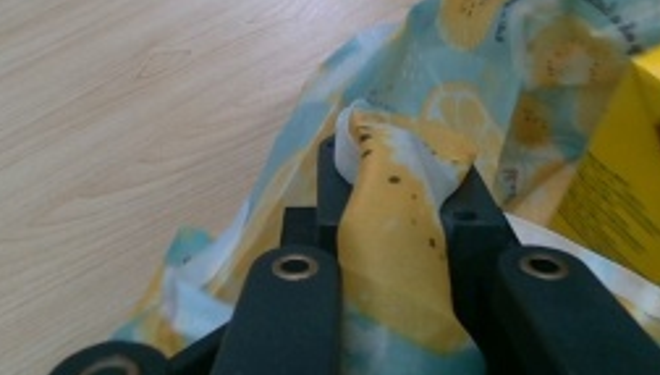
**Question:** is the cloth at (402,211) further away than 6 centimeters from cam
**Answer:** Yes

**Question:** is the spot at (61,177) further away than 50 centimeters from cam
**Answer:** No

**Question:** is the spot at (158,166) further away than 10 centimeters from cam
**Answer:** Yes

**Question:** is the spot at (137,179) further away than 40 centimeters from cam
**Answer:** No

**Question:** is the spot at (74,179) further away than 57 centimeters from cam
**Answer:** No

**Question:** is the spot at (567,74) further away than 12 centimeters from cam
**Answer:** Yes

